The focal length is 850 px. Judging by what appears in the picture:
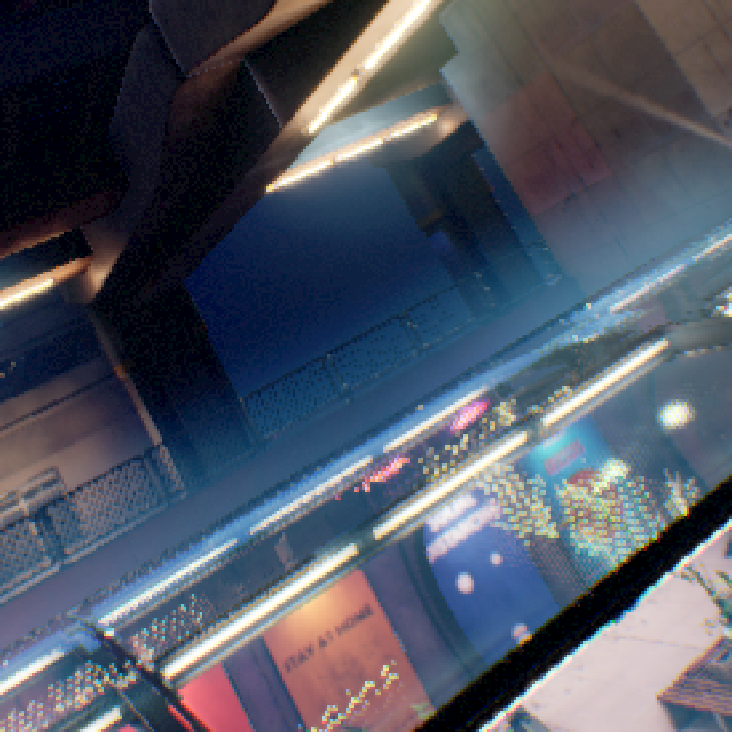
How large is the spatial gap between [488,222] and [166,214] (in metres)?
18.2

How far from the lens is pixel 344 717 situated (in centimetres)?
1905

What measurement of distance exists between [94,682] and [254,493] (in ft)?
30.4

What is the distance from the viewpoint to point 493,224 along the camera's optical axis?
115 ft

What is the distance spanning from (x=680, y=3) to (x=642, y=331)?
10.4 meters

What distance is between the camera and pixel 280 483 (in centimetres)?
1946

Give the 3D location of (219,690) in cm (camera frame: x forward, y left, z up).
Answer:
(1797, 307, -629)

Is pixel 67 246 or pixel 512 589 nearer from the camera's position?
pixel 512 589

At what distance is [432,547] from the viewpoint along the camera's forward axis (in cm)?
2065

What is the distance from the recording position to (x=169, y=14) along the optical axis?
13.3 meters

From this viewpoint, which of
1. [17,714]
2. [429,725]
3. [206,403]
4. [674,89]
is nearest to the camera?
[429,725]

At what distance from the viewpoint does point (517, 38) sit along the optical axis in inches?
842

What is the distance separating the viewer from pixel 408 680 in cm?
1982

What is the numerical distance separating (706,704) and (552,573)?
5.98m

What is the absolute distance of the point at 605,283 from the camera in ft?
76.7

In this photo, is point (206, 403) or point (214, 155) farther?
point (206, 403)

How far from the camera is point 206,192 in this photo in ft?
61.7

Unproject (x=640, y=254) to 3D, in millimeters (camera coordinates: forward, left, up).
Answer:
(22051, -6479, 2916)

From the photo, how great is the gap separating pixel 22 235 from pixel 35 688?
910cm

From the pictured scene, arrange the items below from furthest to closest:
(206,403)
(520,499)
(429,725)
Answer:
(206,403) → (520,499) → (429,725)

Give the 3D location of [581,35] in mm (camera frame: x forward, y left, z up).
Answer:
(20009, -4933, 7786)

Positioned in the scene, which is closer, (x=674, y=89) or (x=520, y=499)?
(x=674, y=89)

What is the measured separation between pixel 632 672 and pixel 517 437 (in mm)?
11902
